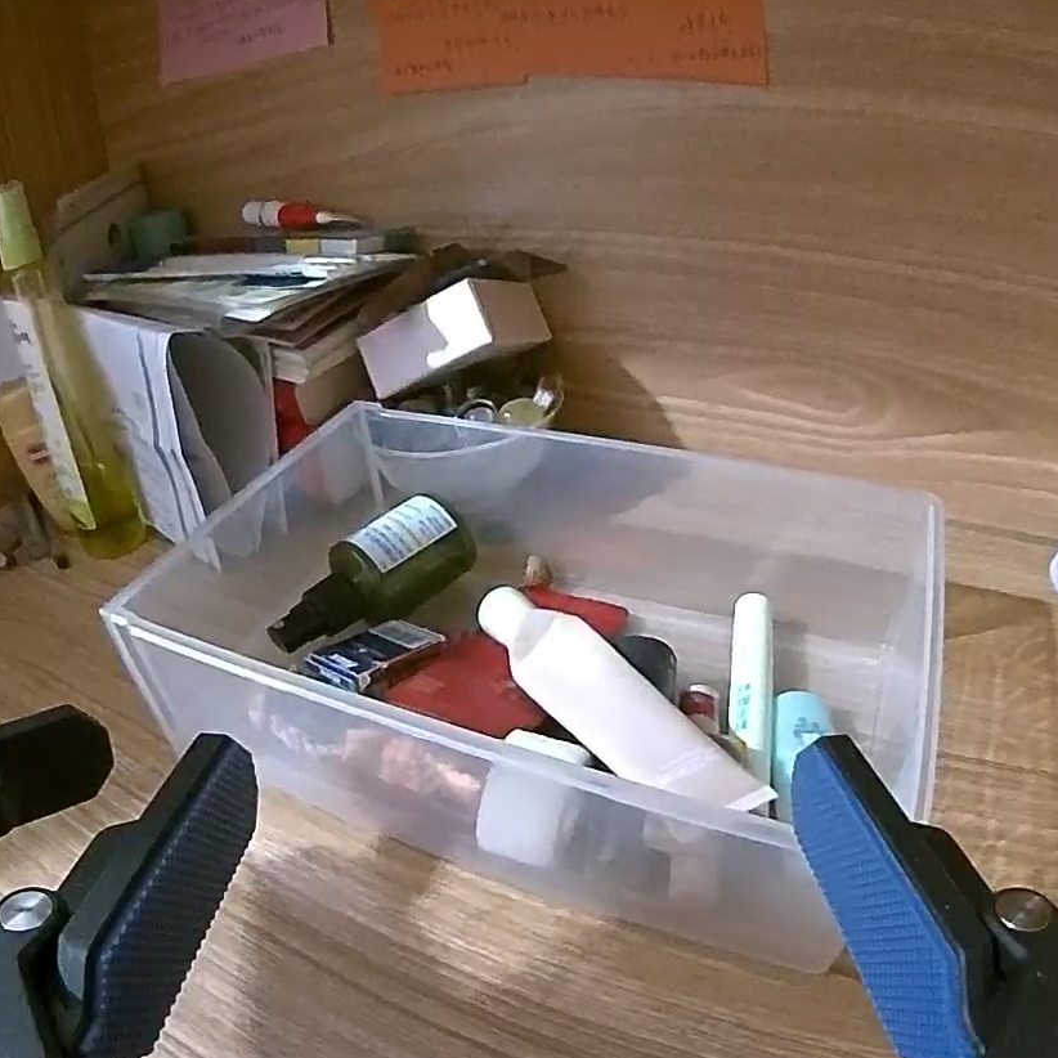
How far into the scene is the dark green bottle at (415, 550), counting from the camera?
13 in
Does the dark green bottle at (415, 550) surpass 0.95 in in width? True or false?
true
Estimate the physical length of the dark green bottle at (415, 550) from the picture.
4 in
